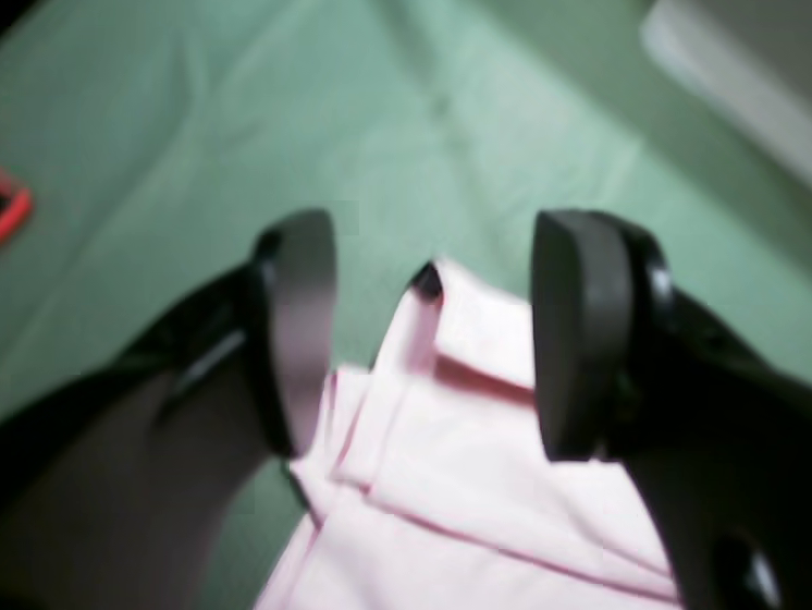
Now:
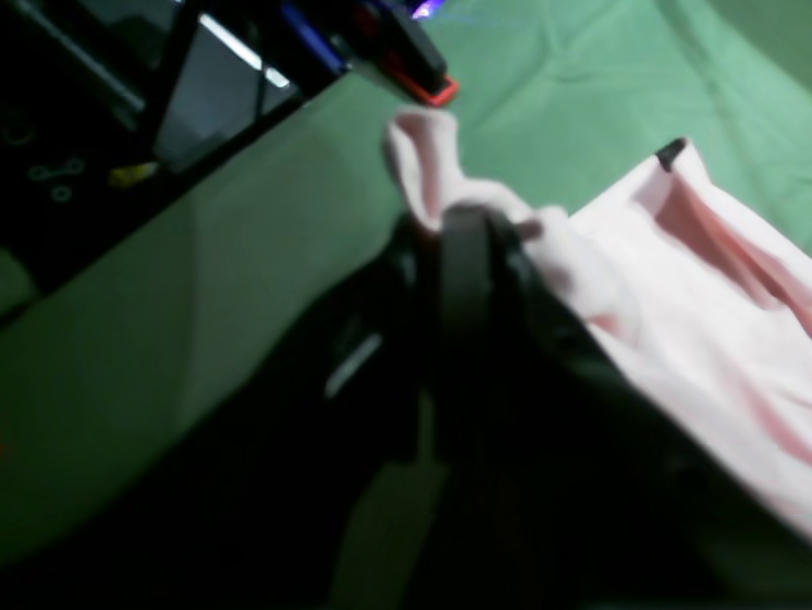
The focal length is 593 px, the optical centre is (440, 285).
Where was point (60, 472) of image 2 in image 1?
out of view
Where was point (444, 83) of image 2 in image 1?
[4, 201]
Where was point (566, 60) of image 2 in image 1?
[218, 106]
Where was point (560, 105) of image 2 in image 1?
[208, 185]
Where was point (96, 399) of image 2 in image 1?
out of view
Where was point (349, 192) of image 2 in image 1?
out of view
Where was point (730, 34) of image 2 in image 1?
[470, 14]
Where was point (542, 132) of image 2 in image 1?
[181, 237]
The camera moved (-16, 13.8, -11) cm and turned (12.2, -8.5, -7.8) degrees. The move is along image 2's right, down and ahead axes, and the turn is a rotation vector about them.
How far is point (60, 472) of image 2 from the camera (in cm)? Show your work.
Same point in image 1: out of view, so can't triangulate
Depth by eye ~ 28.1 cm
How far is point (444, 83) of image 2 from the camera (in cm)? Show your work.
Same point in image 1: (4, 201)
Lens distortion: small
With the camera's turn undone = (4, 201) rotated by (-12.2, 8.5, 7.8) degrees = (138, 283)
Disparity in x = 138 - 444 = -306 px
Pixels from centre = 138 - 440 = -302 px
Depth = (focal length * move right - pixels from centre * move ahead) / disparity = (593 * (-16) - (-302) * (-11)) / (-306) = (-9488 - 3322) / (-306) = -12810 / (-306) = 41.9 cm
